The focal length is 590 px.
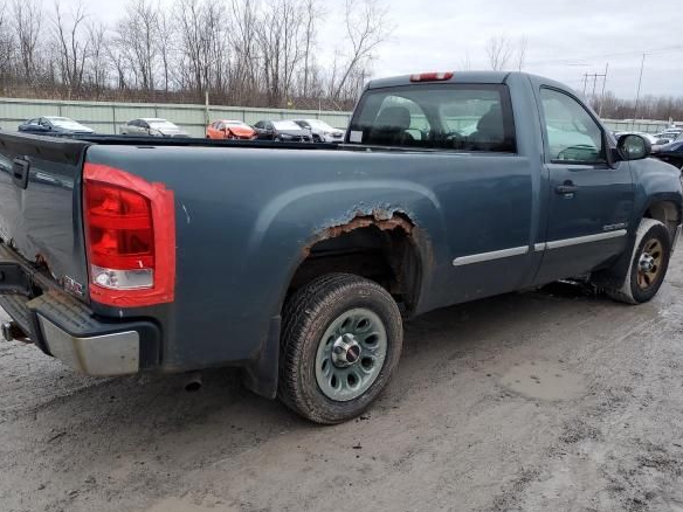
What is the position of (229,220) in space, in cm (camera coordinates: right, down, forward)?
(-47, -15, 245)

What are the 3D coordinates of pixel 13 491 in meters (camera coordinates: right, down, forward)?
(-1.44, 1.03, 2.54)

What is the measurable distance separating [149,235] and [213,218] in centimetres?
27

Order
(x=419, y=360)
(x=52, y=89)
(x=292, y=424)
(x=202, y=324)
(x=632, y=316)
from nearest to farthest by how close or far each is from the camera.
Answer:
(x=202, y=324) → (x=292, y=424) → (x=419, y=360) → (x=632, y=316) → (x=52, y=89)

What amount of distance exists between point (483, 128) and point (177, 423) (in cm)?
281

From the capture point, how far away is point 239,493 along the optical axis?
8.48 feet

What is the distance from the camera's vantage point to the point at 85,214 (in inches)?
89.8

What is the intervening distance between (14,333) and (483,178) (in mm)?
2746

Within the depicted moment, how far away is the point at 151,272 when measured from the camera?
7.56 ft

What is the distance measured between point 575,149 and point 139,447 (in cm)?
361

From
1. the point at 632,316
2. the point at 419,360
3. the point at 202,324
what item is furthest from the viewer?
the point at 632,316

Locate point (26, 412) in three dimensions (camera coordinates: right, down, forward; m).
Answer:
(-1.74, 0.86, 3.20)

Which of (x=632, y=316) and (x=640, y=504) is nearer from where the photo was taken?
(x=640, y=504)

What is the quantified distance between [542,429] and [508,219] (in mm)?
1300

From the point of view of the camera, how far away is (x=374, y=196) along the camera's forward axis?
300cm

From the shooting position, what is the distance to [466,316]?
16.6ft

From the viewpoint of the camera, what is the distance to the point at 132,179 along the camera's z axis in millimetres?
2201

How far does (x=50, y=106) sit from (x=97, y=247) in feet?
126

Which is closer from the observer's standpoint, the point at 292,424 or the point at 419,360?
the point at 292,424

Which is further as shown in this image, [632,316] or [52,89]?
[52,89]

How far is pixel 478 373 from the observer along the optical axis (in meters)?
3.92

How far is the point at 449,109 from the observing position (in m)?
4.39

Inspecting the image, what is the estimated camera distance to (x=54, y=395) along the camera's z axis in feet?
11.1
